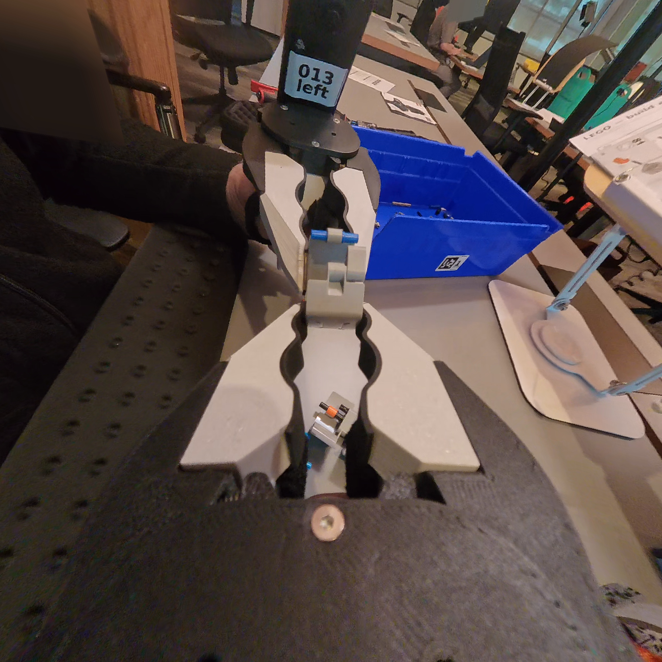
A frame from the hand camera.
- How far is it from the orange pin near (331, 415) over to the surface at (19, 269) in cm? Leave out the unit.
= 22.4
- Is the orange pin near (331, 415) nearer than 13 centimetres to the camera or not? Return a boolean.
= False
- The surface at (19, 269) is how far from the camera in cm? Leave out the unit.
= 16.2
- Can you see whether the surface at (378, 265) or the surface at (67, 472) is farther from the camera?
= surface at (378, 265)
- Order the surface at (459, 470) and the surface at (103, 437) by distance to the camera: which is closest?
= surface at (459, 470)
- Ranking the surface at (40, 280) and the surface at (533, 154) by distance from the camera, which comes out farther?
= surface at (533, 154)
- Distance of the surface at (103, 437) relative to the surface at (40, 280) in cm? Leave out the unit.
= 10.7
